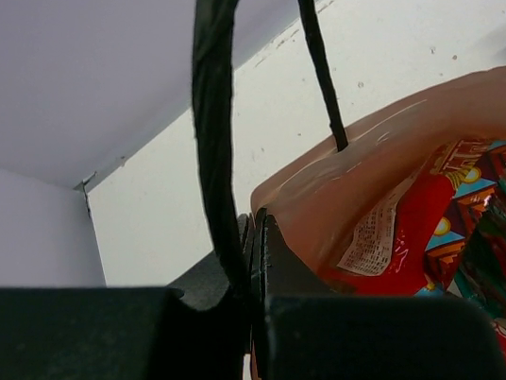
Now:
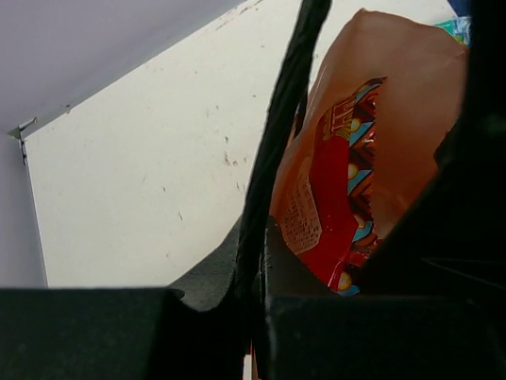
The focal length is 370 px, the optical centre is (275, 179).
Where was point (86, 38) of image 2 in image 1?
[132, 93]
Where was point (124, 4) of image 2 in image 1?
[163, 56]
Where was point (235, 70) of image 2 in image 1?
[277, 108]
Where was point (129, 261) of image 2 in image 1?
hidden
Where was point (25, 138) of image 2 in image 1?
[88, 192]
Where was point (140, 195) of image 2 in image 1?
[195, 246]
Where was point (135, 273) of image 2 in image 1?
hidden
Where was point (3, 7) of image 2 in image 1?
[56, 80]
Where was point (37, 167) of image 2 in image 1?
[100, 221]
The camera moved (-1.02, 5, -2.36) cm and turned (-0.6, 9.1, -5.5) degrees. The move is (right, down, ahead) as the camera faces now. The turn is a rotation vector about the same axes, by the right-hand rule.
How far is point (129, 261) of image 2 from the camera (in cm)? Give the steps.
Match in image 1: hidden, so can't triangulate
Estimated depth ≈ 47.4 cm
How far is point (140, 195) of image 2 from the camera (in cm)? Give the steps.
Match in image 1: (195, 246)
Lens distortion: small
With the camera's turn undone = (195, 246) rotated by (0.6, -9.1, 5.5) degrees = (125, 234)
Parallax in y = 234 - 195 = 39 px
Pixels from centre = 234 - 179 = 55 px
Depth = (focal length * move down - pixels from centre * move ahead) / parallax = (370 * 5 - 55 * (-2.36)) / 39 = (1850 - (-129.8)) / 39 = 1979.8 / 39 = 50.8 cm
